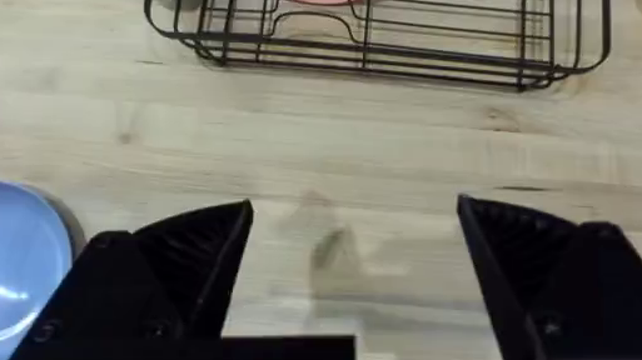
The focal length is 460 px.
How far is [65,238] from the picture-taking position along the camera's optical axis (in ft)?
1.492

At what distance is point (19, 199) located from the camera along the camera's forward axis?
1.523 ft

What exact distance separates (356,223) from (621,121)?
0.965ft

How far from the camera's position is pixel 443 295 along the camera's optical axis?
17.13 inches

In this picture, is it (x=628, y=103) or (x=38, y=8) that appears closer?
(x=628, y=103)

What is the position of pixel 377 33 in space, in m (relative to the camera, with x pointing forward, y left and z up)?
(0.485, -0.061, 0.158)

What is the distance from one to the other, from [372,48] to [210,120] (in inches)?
7.18

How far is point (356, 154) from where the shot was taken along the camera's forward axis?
463 mm

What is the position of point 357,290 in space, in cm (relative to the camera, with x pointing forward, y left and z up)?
(44.0, -3.5, -10.6)

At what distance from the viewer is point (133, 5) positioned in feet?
1.661

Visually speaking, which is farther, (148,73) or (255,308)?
(148,73)

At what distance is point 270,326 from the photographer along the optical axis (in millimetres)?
440

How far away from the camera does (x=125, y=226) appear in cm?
46.5

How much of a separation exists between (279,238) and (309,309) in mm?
74

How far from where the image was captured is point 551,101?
0.461 meters

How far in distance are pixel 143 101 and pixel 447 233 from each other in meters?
0.339

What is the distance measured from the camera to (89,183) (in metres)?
0.474

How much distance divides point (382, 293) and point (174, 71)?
1.025 ft

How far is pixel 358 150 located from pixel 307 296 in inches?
5.99

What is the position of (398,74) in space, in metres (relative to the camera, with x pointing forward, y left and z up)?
(0.472, -0.081, 0.111)
